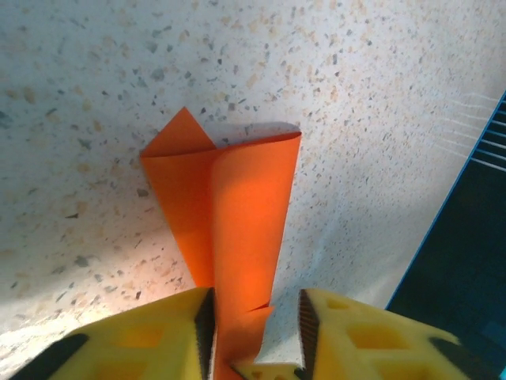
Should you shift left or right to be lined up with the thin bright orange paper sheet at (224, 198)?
Left.
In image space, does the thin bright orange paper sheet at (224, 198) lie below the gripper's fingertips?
No.
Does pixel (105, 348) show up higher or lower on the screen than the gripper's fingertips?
Pixel (105, 348) is lower in the frame.
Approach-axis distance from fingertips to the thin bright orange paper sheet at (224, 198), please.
Looks like 0.035 meters.
